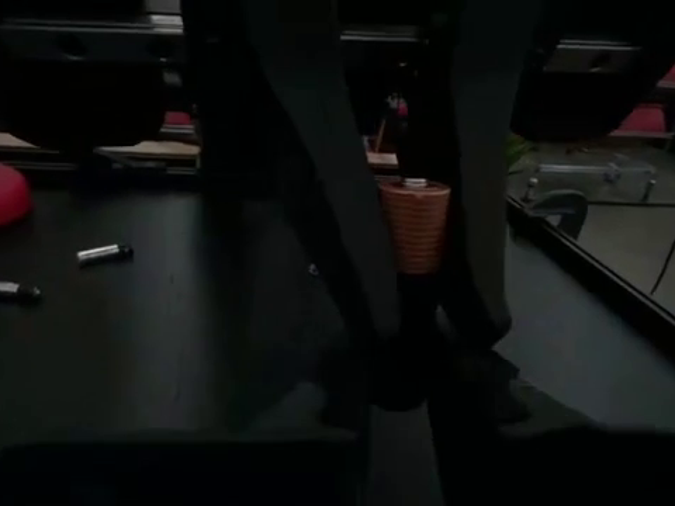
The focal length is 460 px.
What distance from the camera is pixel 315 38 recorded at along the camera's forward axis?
9.4 cm

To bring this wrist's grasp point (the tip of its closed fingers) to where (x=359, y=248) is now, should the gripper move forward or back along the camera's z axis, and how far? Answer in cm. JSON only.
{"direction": "back", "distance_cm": 2.3}

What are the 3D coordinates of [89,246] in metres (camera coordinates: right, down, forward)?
(-0.219, -0.006, 0.405)

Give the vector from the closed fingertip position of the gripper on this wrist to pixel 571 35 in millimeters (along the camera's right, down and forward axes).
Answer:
(55, -81, 21)

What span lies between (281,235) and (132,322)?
183 millimetres

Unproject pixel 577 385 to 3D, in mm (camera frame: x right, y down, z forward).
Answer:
(175, 97, 329)

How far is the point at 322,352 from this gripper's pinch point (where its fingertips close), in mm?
222

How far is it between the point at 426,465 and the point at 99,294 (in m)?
0.264

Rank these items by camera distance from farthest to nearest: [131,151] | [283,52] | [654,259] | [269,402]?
[654,259]
[131,151]
[269,402]
[283,52]

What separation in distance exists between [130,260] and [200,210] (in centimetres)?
11.9

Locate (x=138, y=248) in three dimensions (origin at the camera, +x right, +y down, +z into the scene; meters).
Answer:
(-0.179, -0.004, 0.413)

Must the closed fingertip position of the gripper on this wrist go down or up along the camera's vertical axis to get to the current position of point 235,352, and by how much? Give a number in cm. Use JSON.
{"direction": "down", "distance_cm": 4.9}

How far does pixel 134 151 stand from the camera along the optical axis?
0.593 meters

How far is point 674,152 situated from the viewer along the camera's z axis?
3285 millimetres

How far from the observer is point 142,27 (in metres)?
0.111

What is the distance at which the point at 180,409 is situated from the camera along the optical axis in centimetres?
26.5

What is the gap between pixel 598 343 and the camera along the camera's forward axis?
0.378 metres

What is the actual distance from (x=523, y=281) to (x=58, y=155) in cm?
53.5

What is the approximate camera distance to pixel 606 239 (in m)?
2.641

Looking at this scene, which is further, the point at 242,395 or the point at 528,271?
the point at 528,271

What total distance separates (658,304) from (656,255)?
2.625 metres

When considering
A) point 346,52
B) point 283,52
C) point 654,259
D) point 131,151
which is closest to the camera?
point 283,52

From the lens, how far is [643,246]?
262.5cm

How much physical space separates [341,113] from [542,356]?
0.324m

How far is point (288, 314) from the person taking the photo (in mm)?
357

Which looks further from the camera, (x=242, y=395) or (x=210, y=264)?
(x=210, y=264)

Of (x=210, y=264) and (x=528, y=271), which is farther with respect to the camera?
(x=528, y=271)
